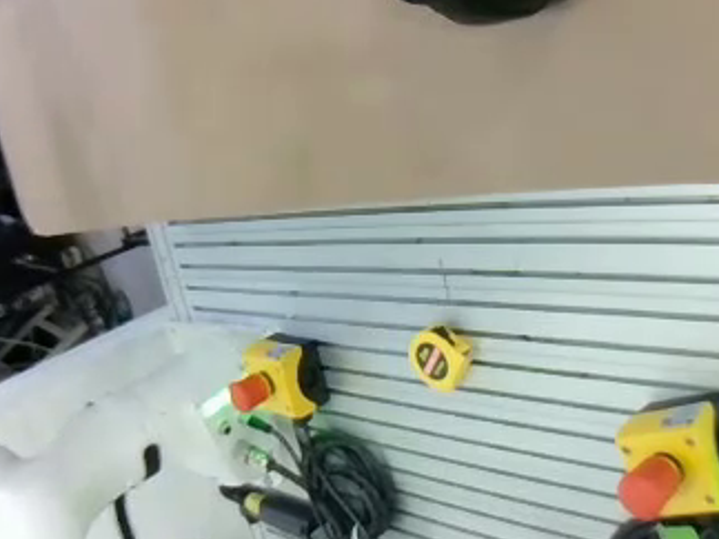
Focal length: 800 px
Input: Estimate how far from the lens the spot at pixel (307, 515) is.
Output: 1.024 m.
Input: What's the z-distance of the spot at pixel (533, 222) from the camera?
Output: 0.645 m.
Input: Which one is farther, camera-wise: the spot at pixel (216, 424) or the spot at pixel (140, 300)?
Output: The spot at pixel (140, 300).
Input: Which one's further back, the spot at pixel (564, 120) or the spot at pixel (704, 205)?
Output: The spot at pixel (704, 205).
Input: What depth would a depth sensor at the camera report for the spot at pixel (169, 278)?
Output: 1.101 m.
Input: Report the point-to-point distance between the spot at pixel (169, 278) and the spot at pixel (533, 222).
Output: 0.611 m.
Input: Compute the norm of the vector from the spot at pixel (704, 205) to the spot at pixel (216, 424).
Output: 0.640 m.
